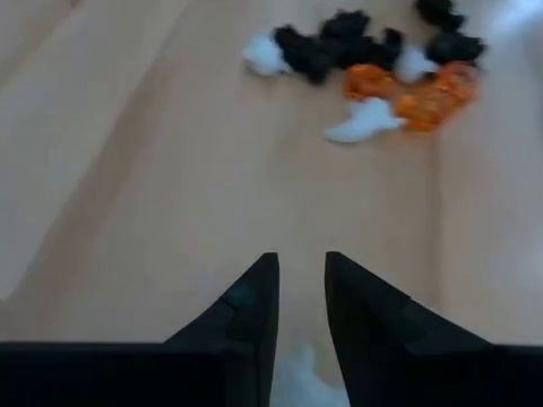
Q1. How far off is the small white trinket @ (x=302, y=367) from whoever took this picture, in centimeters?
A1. Around 11.1 centimeters

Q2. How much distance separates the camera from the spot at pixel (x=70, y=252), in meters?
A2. Around 0.114 meters

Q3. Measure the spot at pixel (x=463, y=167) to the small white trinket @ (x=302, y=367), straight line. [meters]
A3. Around 0.118 meters

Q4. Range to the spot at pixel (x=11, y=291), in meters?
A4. Around 0.105 meters

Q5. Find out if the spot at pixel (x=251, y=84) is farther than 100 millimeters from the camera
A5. Yes

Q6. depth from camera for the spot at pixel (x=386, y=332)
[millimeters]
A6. Around 65 millimeters

